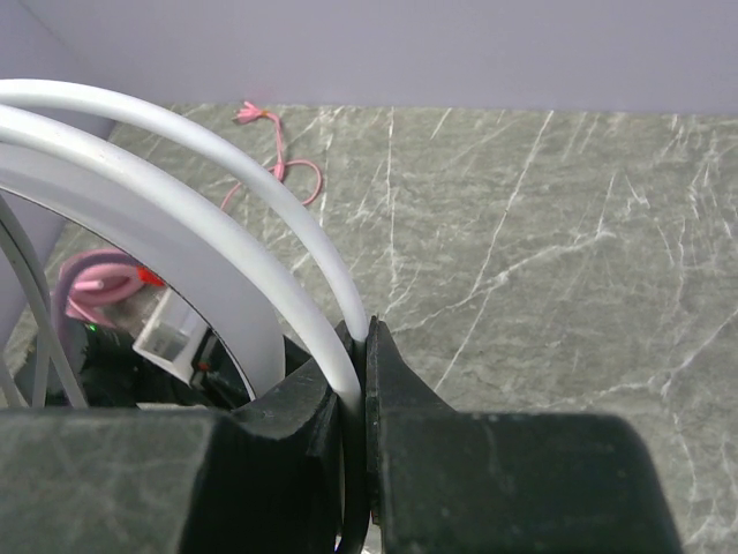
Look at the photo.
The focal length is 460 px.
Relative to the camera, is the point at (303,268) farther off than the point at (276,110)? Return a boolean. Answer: false
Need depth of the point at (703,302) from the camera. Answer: ~52.2 centimetres
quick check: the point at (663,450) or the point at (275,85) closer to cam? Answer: the point at (663,450)
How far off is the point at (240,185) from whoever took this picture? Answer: ~73.1 centimetres
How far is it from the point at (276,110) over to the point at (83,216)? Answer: ~73.7 centimetres
